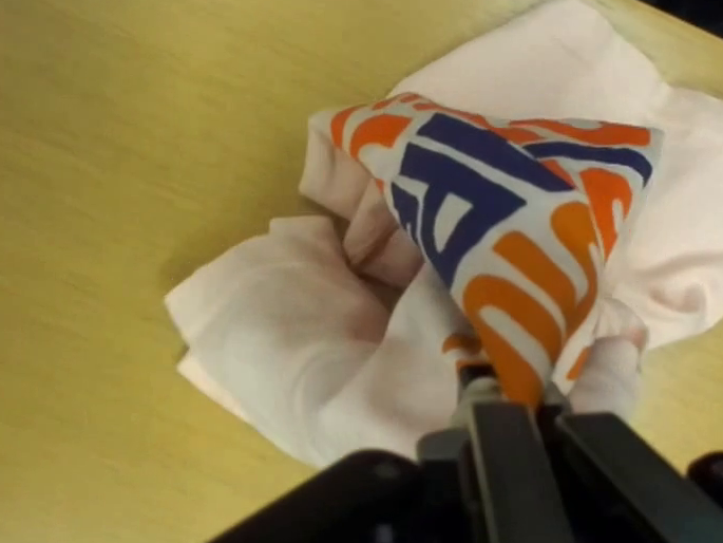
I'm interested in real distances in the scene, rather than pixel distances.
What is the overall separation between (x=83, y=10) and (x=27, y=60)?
0.03 meters

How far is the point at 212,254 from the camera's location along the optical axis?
0.33 metres

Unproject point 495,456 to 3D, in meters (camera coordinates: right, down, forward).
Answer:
(0.019, 0.027, 0.110)

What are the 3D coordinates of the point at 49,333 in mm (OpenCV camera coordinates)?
(-135, 27, 333)

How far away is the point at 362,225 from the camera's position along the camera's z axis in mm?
309

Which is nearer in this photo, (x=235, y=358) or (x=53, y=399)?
(x=235, y=358)

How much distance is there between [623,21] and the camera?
13.01 inches

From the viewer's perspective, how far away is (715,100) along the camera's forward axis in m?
0.33

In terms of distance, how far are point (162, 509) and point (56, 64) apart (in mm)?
197

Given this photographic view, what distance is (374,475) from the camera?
0.358 feet

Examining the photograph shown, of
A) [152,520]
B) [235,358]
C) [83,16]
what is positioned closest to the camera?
[235,358]

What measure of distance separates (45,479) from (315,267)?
161mm

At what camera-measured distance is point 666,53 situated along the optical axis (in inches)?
13.12

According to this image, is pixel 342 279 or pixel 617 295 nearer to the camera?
pixel 342 279

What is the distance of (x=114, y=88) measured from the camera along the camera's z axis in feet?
1.05

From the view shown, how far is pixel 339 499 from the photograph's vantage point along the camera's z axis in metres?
0.10

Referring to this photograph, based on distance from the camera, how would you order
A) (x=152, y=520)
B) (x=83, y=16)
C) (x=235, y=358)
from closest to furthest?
(x=235, y=358), (x=83, y=16), (x=152, y=520)

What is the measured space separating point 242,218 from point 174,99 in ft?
0.18

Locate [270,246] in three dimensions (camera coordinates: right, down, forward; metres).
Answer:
(-0.035, -0.009, 0.303)

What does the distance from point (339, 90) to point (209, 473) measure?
17.8cm

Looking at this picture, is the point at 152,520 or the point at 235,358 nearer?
the point at 235,358

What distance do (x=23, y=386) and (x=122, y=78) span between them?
138 mm

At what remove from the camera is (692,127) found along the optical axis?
0.34m
